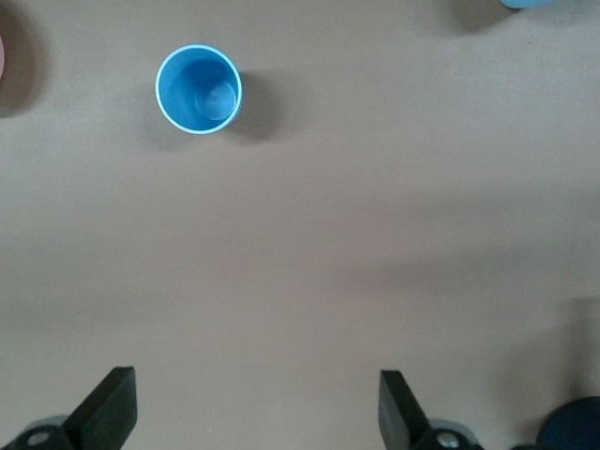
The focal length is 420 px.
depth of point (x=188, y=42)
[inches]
Point (x=188, y=42) sits about 18.3 inches away.
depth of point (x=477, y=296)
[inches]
Point (x=477, y=296) sits about 21.3 inches away.
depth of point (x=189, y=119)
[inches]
Point (x=189, y=119) sits about 17.0 inches away.
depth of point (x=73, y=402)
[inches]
Point (x=73, y=402) sits about 22.2 inches away.
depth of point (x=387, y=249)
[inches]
Point (x=387, y=249) sits about 20.6 inches away.
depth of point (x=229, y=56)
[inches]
Point (x=229, y=56) sits about 18.5 inches away.
